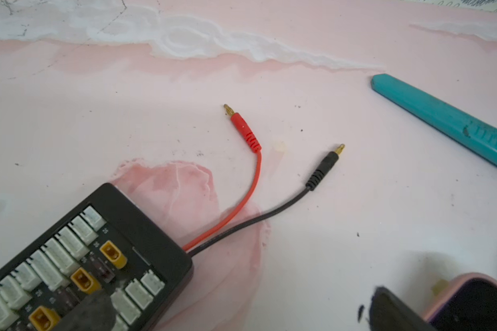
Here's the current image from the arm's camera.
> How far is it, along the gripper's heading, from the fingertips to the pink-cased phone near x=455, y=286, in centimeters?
About 3 cm.
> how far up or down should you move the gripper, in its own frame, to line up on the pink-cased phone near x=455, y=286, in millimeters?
It's 33 mm down in the gripper's frame.
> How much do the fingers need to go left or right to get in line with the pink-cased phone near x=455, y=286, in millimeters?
For the pink-cased phone near x=455, y=286: 110 mm right.
